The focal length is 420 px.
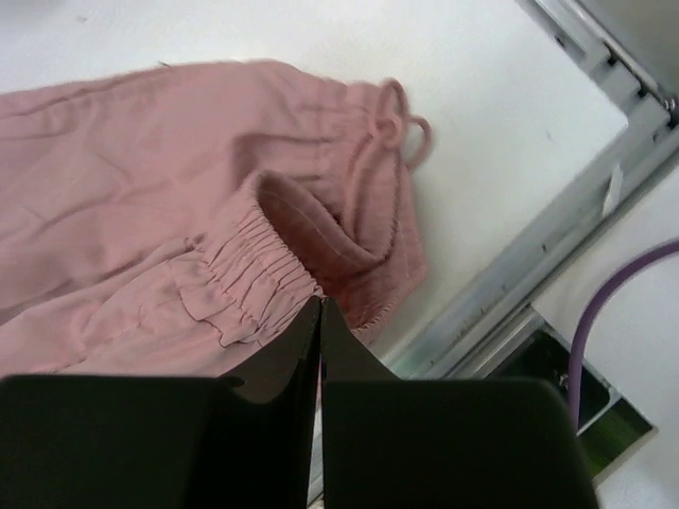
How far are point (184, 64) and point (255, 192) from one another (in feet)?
0.38

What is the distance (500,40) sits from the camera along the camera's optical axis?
0.25m

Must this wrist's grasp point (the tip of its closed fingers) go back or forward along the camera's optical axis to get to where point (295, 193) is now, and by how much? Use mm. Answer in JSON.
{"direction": "forward", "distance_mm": 69}

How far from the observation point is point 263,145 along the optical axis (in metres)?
0.25

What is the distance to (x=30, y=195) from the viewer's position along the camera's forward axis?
259mm

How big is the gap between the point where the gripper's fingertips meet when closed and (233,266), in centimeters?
7.5

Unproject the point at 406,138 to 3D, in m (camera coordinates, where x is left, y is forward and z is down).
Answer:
(-0.042, 0.263, -0.078)

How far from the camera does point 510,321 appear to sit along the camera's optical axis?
0.29m

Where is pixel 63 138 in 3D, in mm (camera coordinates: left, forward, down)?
(175, 259, -77)

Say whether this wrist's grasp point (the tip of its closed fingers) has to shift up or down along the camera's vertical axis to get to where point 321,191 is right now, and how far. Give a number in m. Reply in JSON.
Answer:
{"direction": "up", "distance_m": 0.059}

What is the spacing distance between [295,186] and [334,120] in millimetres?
63

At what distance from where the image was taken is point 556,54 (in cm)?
25.5

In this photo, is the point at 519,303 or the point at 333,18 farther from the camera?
the point at 519,303

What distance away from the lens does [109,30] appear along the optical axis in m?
0.26

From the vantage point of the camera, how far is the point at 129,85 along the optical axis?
0.848 feet

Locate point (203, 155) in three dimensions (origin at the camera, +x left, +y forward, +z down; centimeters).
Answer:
(8.5, 25.8, -6.6)

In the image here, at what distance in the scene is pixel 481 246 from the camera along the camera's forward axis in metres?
0.27

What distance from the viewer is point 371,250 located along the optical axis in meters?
0.25

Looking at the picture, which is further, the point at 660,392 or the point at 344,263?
the point at 660,392

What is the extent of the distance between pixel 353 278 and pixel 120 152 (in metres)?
0.17

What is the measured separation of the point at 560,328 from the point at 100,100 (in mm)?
331

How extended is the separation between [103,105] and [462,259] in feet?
0.82

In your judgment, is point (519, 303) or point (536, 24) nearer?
point (536, 24)

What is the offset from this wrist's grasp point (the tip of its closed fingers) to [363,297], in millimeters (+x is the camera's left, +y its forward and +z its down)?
(-20, 96, 5)

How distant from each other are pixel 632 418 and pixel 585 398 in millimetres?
36
